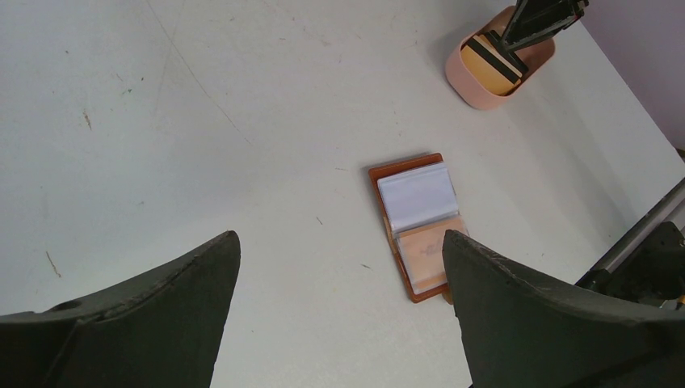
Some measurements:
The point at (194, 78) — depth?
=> 38.4 cm or so.
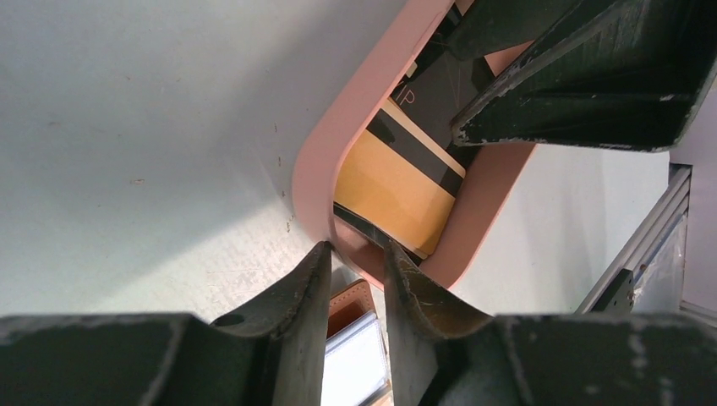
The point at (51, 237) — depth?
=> 12.3 cm or so.
